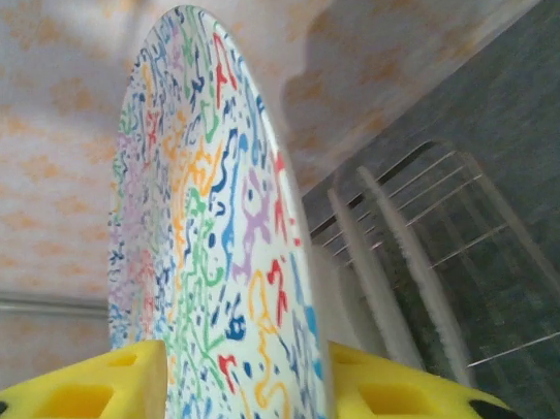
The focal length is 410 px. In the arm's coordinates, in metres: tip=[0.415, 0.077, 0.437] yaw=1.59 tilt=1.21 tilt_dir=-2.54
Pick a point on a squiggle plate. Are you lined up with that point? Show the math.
Squiggle plate: at (210, 277)
Where the gripper would land if lowered straight down: (262, 359)
Error right in the picture ≈ -0.028 m
Error up in the picture ≈ 0.028 m
Picture right, in the arm's axes = (cos(yaw), sin(yaw)) = (cos(1.59), sin(1.59)) = (-0.019, 1.000)
Picture up, in the arm's axes = (-sin(yaw), cos(yaw)) = (-1.000, -0.019)
Move = error right * picture right + error up * picture up = -0.028 * (-0.019, 1.000) + 0.028 * (-1.000, -0.019) = (-0.027, -0.029) m
New position = tip + move = (0.415, 0.077) + (-0.027, -0.029) = (0.388, 0.048) m
Length of the move = sqrt((-0.027)^2 + (-0.029)^2) = 0.040 m
Lined up (within 0.02 m)? 0.040 >= 0.02, so no
